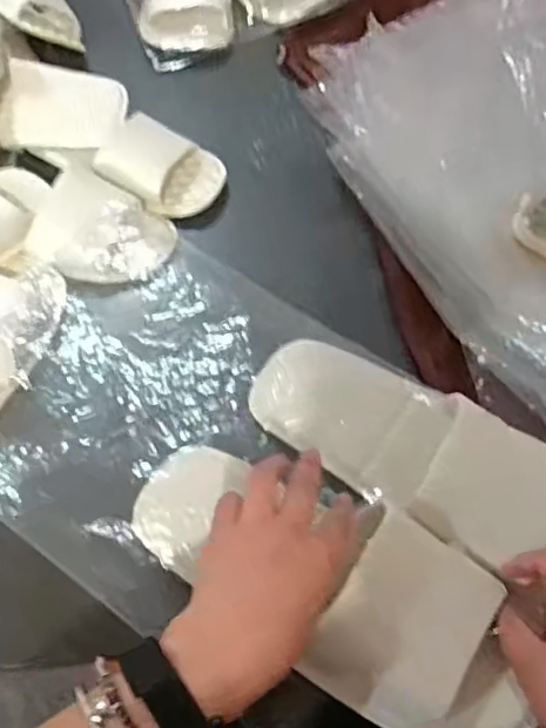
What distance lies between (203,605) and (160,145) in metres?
0.512

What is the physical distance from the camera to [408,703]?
1.396 ft

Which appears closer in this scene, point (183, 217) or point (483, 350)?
point (483, 350)

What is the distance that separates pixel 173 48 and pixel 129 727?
0.766 m

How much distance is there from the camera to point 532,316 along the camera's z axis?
70.5 cm

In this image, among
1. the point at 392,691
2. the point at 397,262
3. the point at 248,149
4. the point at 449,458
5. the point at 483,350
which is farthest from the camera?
the point at 248,149

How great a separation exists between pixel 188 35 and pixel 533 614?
73.3 cm

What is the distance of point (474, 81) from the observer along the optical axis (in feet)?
2.307

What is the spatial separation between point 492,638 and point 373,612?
0.258 feet

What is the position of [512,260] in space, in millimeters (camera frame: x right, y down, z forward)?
(216, -94, 692)

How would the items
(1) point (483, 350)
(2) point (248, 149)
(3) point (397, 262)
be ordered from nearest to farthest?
(1) point (483, 350), (3) point (397, 262), (2) point (248, 149)

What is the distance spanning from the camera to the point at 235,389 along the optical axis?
548 millimetres

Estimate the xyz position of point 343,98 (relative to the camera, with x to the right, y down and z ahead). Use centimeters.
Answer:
(5.8, -23.0, 63.9)

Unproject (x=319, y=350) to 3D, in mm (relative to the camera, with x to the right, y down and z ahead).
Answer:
(35, -10, 571)

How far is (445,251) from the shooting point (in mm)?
658

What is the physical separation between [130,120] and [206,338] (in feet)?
0.974

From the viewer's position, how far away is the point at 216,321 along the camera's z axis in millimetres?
575

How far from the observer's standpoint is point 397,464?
0.533m

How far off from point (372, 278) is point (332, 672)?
0.363 m

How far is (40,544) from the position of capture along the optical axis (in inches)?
17.77

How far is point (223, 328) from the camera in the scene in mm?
568

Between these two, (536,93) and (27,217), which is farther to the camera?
(536,93)
